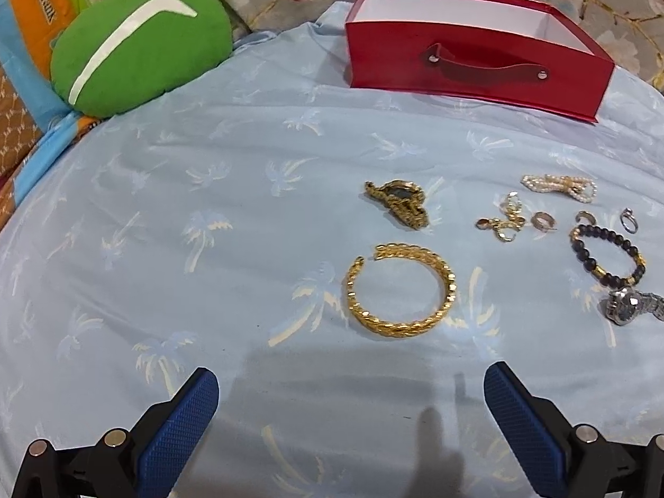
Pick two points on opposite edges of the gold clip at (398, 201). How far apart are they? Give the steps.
Actual size ≈ 2.6 cm
Edge pixels: (389, 213), (414, 183)
Size in the image = √((414 − 389)² + (213 − 183)²) = 39 px
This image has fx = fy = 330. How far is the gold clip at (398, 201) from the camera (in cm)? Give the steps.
Distance from the camera = focal length × actual size ÷ size in the image = 330 × 2.6 ÷ 39 = 22.0 cm
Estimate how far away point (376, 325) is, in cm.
16.3
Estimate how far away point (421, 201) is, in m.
0.208
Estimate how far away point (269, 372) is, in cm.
15.2
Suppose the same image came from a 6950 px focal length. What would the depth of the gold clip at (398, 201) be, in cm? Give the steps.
Distance from the camera = focal length × actual size ÷ size in the image = 6950 × 2.6 ÷ 39 = 463.3 cm
